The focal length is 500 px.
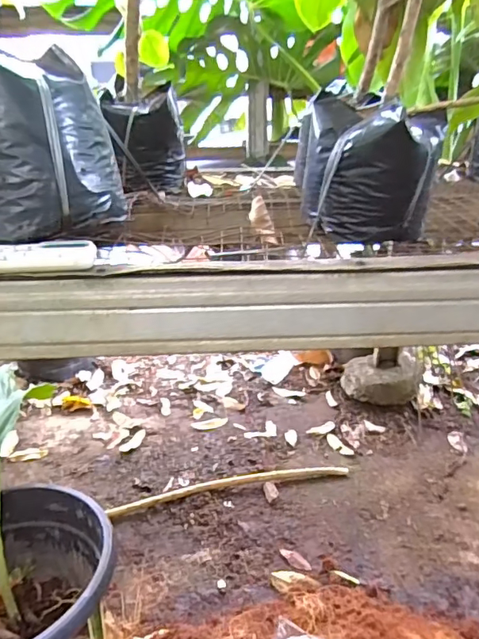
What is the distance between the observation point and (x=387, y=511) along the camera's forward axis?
1156 millimetres

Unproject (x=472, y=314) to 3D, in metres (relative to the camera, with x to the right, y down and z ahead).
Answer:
(0.224, -0.005, 0.485)

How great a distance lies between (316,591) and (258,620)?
12.8 cm

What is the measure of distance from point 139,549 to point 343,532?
1.441 feet

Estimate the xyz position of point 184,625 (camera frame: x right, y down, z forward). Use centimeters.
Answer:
(-9.7, 54.2, 89.0)

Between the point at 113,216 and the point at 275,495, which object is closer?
the point at 113,216

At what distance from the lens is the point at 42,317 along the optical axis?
463 millimetres

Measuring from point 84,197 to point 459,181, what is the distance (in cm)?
78.7

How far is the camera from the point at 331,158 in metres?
0.582

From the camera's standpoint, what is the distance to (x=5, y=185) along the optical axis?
1.675 ft

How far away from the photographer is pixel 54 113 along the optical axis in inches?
20.37

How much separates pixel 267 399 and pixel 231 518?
511mm

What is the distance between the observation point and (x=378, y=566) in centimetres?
101.4

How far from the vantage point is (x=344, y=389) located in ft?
5.159

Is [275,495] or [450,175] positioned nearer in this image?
[450,175]

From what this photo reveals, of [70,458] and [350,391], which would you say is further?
[350,391]

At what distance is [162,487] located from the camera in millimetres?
1237

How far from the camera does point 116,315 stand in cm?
46.9

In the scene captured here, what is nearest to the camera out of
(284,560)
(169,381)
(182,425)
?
(284,560)

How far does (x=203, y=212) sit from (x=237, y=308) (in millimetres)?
363

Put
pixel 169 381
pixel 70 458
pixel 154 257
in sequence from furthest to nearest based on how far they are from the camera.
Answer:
pixel 169 381 > pixel 70 458 > pixel 154 257

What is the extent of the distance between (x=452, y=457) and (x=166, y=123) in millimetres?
1084

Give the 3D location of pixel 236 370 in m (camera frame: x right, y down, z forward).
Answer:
(-0.010, 0.178, 1.750)
